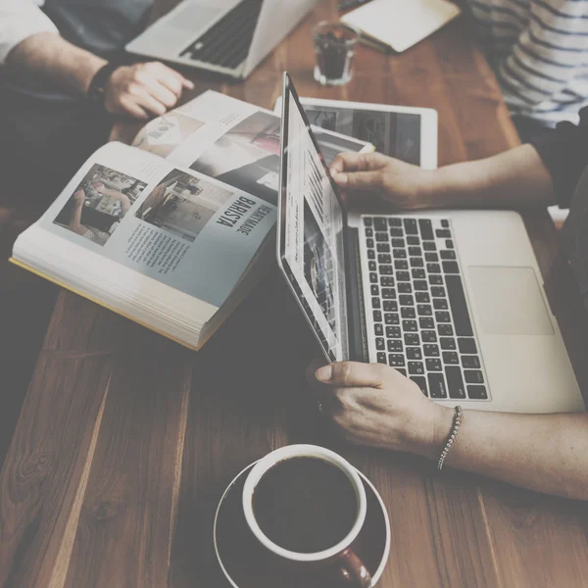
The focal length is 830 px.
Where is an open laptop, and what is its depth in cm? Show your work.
Location: (418, 288)
Edge pixels: (280, 188), (583, 406)
Apparent size = √((583 - 280)² + (406 - 188)²) = 373 px
Physical size ≈ 38.4 cm
Distance from the camera = focal length × physical size / apparent size = 830 × 38.4 / 373 = 85.4 cm
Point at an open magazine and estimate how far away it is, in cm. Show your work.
Location: (172, 218)
Edge pixels: (64, 285), (331, 132)
Apparent size = √((331 - 64)² + (285 - 132)²) = 308 px
Physical size ≈ 32.3 cm
Distance from the camera = focal length × physical size / apparent size = 830 × 32.3 / 308 = 87.0 cm
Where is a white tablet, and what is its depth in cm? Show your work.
Location: (380, 126)
Edge pixels: (278, 99), (435, 142)
Apparent size = √((435 - 278)² + (142 - 99)²) = 163 px
Physical size ≈ 20.9 cm
Distance from the camera = focal length × physical size / apparent size = 830 × 20.9 / 163 = 106.4 cm
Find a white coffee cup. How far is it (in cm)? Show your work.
Location: (329, 554)
Edge pixels: (269, 454), (359, 587)
Apparent size = √((359 - 269)² + (587 - 454)²) = 161 px
Physical size ≈ 12.4 cm
Distance from the camera = focal length × physical size / apparent size = 830 × 12.4 / 161 = 63.9 cm
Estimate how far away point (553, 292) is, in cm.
89.1
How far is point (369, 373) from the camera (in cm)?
75.4
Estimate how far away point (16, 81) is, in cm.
126.9
